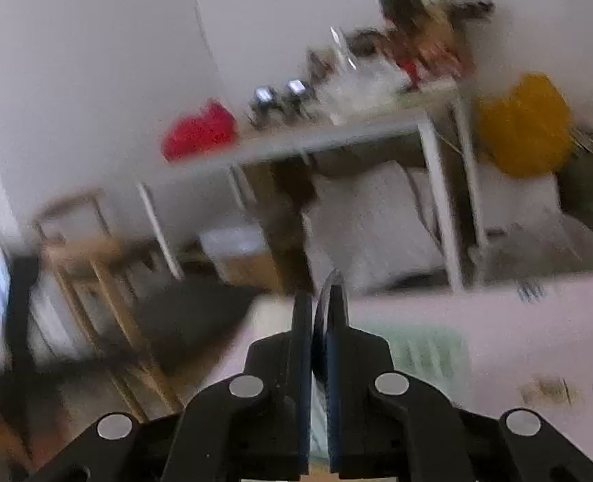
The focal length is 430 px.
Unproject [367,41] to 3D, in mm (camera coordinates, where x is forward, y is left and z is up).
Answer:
(1968, -356, 1008)

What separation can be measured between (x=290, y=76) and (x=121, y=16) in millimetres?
1087

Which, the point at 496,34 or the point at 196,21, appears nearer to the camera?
the point at 496,34

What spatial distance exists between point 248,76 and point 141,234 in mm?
1203

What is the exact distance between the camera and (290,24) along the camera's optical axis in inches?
88.83

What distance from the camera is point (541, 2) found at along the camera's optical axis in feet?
5.12

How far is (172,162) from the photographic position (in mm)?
1437

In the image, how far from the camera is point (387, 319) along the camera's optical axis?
0.61 metres

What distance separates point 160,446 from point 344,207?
1.62 metres

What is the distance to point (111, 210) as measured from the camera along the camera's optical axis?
2005 mm

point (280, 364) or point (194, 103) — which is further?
point (194, 103)

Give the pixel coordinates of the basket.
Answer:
[423,352]

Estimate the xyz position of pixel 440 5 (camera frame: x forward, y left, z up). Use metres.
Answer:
(1.692, -0.678, 1.095)

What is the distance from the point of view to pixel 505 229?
168.9 cm

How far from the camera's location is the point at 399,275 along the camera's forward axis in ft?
5.52

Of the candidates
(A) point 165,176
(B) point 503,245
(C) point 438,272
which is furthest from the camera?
(C) point 438,272

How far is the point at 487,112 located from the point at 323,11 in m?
1.12

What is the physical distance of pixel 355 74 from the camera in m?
1.10

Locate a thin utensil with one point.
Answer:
(321, 334)
